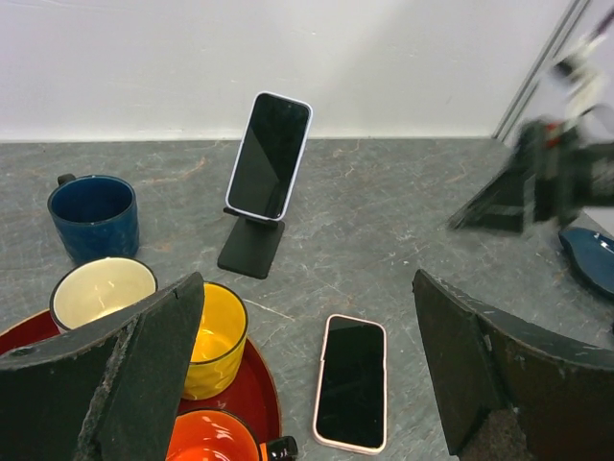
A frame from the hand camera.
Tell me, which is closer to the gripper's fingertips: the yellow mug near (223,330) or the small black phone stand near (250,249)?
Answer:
the yellow mug
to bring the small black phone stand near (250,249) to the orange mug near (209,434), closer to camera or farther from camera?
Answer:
closer
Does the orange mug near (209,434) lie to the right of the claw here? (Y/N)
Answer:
N
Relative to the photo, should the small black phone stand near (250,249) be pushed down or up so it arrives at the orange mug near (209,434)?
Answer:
down
